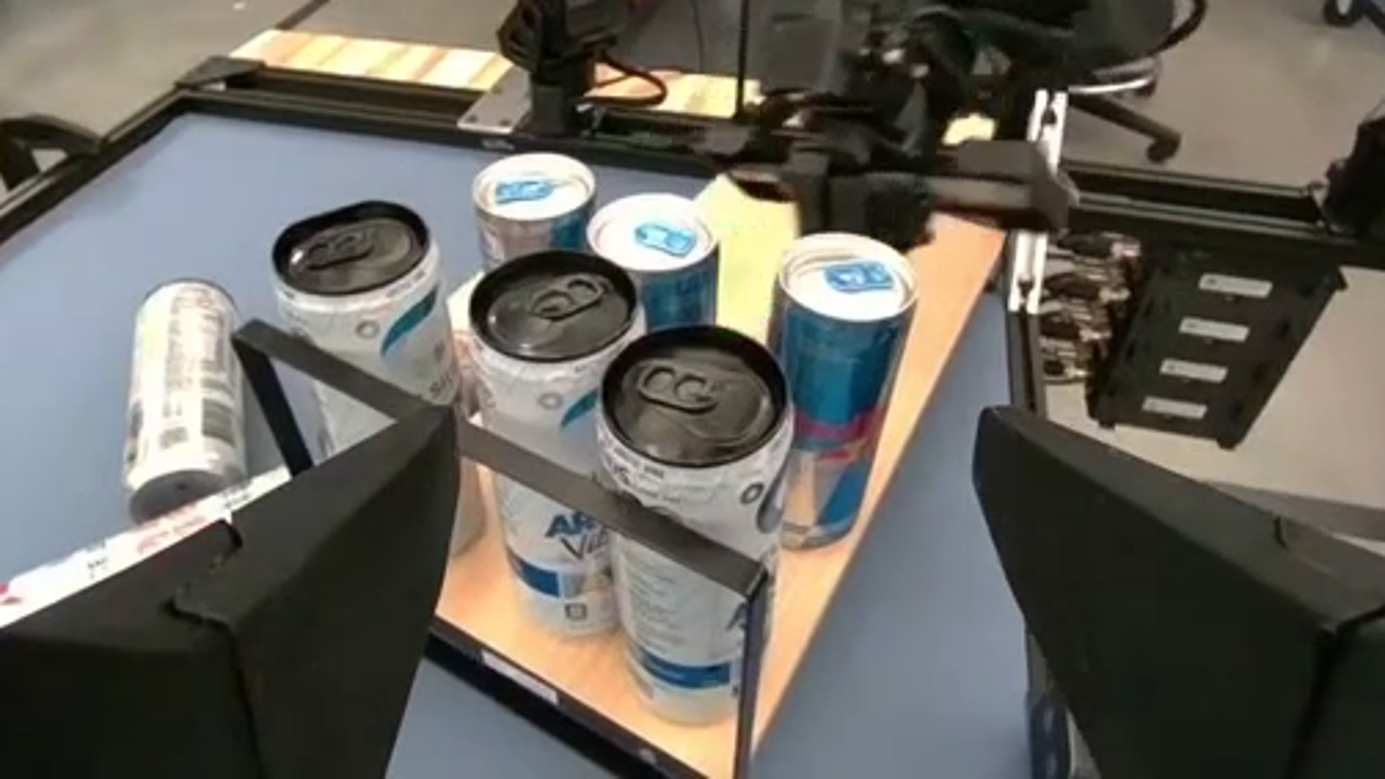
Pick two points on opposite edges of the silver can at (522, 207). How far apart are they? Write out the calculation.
Physical size ≈ 4.9 cm
Edges: (478, 215), (592, 197)
Apparent size = √((592 - 478)² + (215 - 197)²) = 115 px
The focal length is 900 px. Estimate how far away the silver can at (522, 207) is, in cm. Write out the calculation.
Distance from the camera = focal length × physical size / apparent size = 900 × 4.9 / 115 = 38.3 cm
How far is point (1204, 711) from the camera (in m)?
0.070
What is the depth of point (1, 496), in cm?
49.7
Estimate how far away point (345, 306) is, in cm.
30.5
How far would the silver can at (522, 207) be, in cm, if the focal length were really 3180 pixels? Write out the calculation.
Distance from the camera = focal length × physical size / apparent size = 3180 × 4.9 / 115 = 135.5 cm
